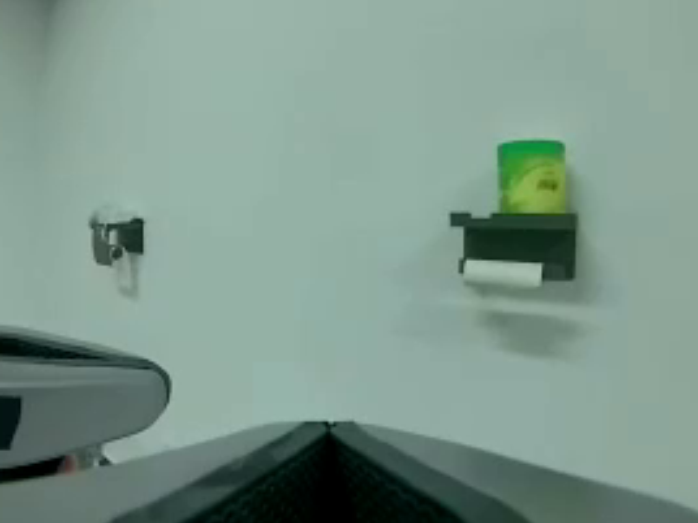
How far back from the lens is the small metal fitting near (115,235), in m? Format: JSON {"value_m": 1.146}
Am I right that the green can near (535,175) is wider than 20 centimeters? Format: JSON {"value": false}
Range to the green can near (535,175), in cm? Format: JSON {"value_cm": 46.5}
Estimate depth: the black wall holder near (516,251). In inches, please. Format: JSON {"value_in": 20.1}
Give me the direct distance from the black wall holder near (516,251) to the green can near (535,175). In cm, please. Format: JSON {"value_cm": 10.9}
